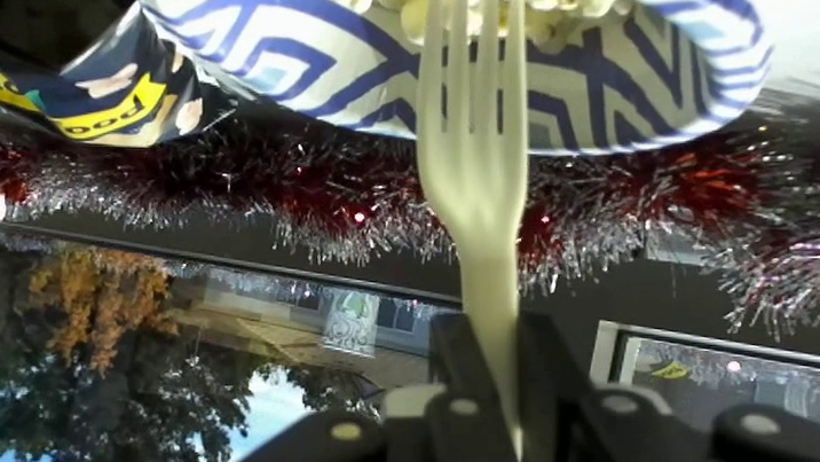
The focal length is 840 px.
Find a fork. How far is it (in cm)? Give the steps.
Pixel: (471, 141)
Opposite edges: (428, 202), (525, 200)
Size in the image = sqrt((525 - 428)**2 + (202 - 200)**2) = 97 px
Physical size ~ 1.9 cm
Depth = focal length * physical size / size in the image = 840 * 1.9 / 97 = 16.5 cm
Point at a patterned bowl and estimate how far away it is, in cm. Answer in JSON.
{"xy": [654, 78], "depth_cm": 21.8}
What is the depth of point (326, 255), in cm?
47.6
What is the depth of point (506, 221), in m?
0.166
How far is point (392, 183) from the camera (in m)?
0.423
